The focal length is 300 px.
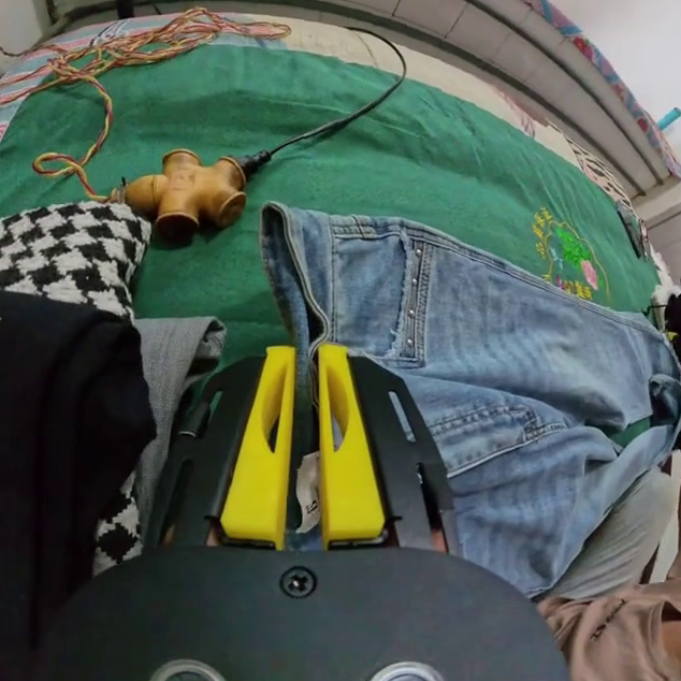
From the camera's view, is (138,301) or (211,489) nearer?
(211,489)

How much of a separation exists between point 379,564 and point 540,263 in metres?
0.589

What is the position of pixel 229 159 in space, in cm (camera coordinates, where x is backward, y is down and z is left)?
(-27.8, -19.6, 11.5)

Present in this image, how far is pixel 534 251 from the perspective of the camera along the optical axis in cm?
48.0

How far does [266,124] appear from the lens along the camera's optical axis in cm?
34.8

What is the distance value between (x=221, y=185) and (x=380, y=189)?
0.213m

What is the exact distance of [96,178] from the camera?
10.28 inches

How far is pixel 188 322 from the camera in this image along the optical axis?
0.633 ft

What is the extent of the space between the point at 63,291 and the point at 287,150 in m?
0.332

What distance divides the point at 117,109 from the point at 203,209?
25.6cm

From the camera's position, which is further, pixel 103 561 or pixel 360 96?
pixel 360 96

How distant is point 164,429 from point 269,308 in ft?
0.529

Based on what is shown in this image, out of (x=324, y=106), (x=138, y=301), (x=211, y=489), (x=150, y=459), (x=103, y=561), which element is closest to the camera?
(x=211, y=489)

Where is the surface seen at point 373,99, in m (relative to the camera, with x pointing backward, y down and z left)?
(-0.402, -0.389, -0.063)

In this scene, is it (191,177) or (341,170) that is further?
(341,170)

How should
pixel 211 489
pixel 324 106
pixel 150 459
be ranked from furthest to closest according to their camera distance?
pixel 324 106 > pixel 150 459 > pixel 211 489

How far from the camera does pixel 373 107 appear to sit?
1.316 ft

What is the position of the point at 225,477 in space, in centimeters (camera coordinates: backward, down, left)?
(-6.8, 3.4, 2.9)

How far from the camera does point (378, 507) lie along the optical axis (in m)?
0.066

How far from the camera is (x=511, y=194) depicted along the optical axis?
0.505 metres

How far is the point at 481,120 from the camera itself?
0.512 metres

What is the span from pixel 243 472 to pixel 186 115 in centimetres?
45.3

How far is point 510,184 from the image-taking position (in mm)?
506
